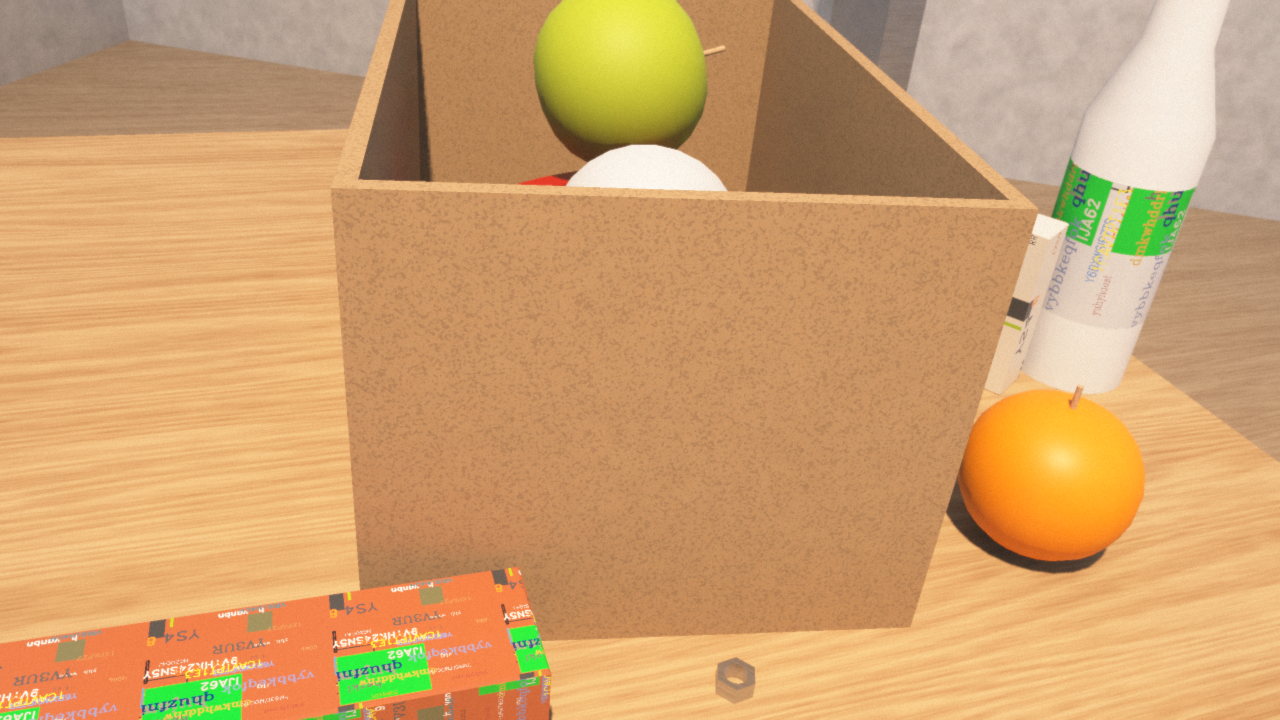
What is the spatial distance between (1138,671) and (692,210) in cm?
24.8

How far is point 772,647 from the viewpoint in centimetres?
37.5

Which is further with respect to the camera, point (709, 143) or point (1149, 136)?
point (709, 143)

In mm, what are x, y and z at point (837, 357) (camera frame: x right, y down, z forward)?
(61, -1, 320)

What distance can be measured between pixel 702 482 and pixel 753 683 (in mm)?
73

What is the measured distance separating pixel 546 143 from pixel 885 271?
0.313 meters

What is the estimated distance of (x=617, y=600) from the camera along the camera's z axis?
362mm

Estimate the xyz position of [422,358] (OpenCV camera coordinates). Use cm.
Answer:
(-6.3, 0.0, 30.1)

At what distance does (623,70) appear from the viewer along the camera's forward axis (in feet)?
1.364

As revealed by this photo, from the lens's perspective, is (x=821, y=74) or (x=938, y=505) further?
(x=821, y=74)

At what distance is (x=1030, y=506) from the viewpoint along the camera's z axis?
0.396 m

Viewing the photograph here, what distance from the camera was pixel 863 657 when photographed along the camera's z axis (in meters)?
0.374

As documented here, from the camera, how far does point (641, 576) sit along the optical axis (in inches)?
14.08

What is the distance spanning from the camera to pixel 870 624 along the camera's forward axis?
1.265ft

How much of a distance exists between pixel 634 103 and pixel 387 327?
0.570ft

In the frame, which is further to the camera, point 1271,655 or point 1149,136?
point 1149,136

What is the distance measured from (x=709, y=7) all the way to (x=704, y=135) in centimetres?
7.1

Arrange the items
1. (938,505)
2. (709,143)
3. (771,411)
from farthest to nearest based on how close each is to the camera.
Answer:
(709,143) > (938,505) > (771,411)

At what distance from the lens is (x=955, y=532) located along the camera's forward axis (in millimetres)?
440

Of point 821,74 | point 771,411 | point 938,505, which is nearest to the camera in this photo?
point 771,411

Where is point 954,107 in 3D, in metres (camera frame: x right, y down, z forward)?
(1.023, -0.821, 3.360)

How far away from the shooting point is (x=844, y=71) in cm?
44.4

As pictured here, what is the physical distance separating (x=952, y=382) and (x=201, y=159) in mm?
578
